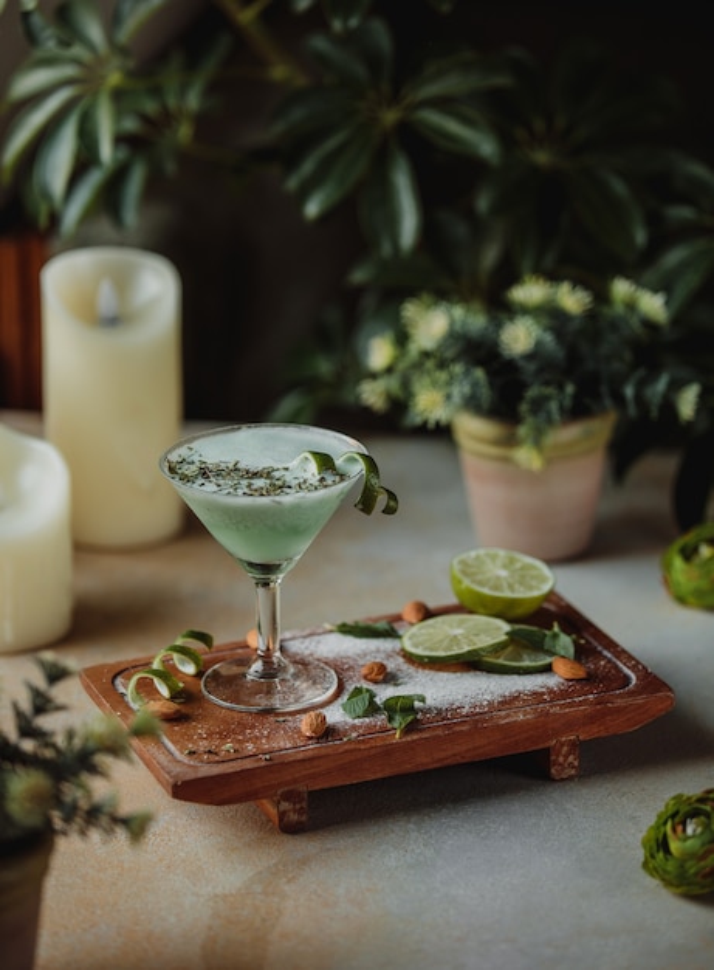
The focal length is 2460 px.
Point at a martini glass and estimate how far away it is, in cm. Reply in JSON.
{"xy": [265, 538], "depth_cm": 110.9}
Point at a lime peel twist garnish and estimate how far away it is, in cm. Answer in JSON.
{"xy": [367, 484], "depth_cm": 109.1}
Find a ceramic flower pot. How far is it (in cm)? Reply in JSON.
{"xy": [533, 493], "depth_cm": 137.1}
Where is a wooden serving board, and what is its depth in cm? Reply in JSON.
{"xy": [369, 742], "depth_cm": 109.4}
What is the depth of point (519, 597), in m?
1.207
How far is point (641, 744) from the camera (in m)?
1.187
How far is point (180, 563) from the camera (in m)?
1.415
